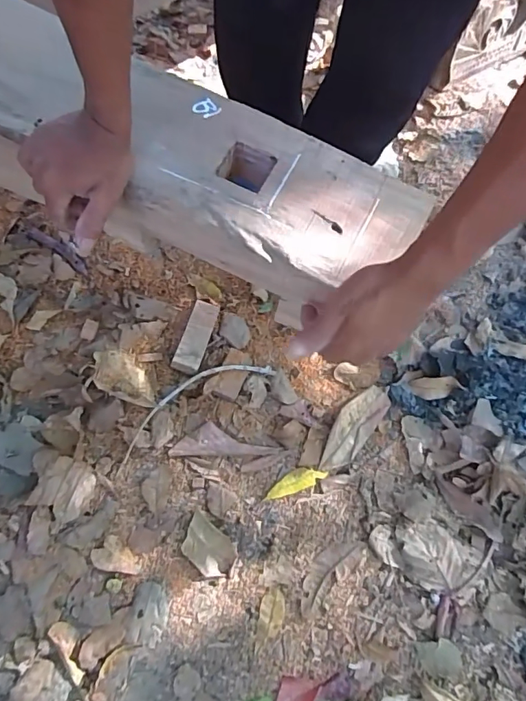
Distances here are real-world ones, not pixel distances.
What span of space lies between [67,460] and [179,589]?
296 mm

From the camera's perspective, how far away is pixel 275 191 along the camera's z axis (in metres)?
0.473

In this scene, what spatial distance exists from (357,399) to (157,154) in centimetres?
62.0

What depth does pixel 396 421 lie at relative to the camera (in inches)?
36.42

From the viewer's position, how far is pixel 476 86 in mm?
1107

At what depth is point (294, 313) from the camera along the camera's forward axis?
53.0 centimetres

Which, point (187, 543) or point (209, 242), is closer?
point (209, 242)

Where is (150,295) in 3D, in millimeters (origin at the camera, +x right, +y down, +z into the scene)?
(-229, -113, 960)

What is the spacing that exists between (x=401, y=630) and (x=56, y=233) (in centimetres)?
99.9

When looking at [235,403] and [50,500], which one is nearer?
[50,500]

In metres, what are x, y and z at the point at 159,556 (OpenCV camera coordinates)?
(-0.181, 0.359, 0.835)

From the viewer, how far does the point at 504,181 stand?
1.022 feet

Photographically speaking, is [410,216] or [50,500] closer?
[410,216]

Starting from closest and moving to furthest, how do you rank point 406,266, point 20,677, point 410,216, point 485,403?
point 406,266 → point 410,216 → point 20,677 → point 485,403

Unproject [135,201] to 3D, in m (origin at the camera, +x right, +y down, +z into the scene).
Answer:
(-0.130, -0.152, 0.475)

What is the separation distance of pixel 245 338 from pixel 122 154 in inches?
21.50

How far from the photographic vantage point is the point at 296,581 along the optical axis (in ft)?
2.749

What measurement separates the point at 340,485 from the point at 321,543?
0.353 ft

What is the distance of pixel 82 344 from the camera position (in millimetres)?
921

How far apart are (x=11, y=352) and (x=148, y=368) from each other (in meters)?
0.261

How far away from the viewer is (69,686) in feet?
2.538

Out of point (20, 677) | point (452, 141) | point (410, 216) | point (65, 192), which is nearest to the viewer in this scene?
point (65, 192)

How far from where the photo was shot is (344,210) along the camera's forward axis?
0.476 metres
